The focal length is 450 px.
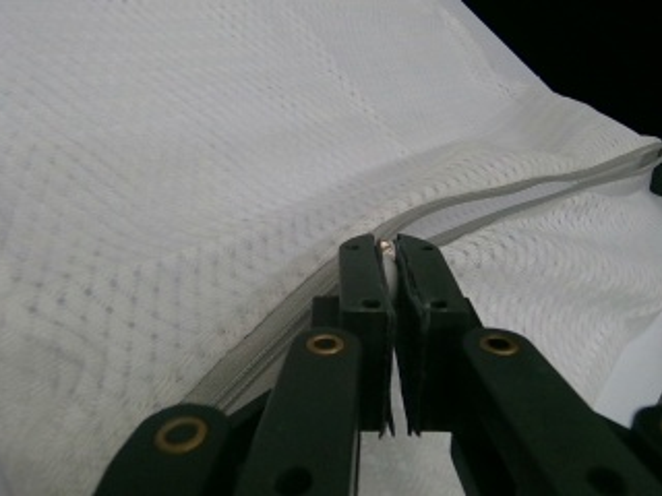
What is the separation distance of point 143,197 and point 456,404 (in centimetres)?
12.2

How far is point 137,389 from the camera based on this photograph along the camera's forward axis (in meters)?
0.10

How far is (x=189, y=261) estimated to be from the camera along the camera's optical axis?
0.12 metres

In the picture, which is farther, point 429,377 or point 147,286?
point 147,286

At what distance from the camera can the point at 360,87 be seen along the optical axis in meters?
0.26

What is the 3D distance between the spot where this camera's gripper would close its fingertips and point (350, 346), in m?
0.04

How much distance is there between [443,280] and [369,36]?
0.27 meters

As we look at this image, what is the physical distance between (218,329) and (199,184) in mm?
75

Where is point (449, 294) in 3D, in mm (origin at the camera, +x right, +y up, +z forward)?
(22, -8, 81)

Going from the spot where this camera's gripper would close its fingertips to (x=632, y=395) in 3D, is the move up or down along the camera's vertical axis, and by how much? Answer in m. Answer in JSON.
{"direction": "down", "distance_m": 0.061}

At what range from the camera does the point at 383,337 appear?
0.08 meters

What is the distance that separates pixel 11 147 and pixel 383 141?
15.9 centimetres

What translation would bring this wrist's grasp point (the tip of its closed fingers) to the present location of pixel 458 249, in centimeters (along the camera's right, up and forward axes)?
(3.8, 0.7, 6.1)

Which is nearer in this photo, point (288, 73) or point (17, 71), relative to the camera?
point (17, 71)

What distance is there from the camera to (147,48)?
19.7 cm

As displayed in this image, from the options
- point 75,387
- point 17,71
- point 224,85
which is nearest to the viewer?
point 75,387

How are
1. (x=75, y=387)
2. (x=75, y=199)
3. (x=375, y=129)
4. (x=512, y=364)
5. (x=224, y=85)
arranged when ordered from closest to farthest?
(x=512, y=364) < (x=75, y=387) < (x=75, y=199) < (x=224, y=85) < (x=375, y=129)

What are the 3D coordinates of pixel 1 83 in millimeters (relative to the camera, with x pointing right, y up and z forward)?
(-111, 56, 152)

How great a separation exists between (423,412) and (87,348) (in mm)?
70

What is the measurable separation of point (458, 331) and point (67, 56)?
0.18 meters

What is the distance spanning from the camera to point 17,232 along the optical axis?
101mm

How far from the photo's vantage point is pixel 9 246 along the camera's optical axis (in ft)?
0.32

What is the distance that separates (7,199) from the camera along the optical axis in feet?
0.35

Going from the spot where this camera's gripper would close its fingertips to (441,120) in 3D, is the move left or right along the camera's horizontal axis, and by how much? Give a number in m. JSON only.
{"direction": "right", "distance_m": 0.057}

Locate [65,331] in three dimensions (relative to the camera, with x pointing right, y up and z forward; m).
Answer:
(-0.056, -0.018, 0.095)

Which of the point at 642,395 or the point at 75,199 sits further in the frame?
the point at 642,395

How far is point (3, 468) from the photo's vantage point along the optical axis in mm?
82
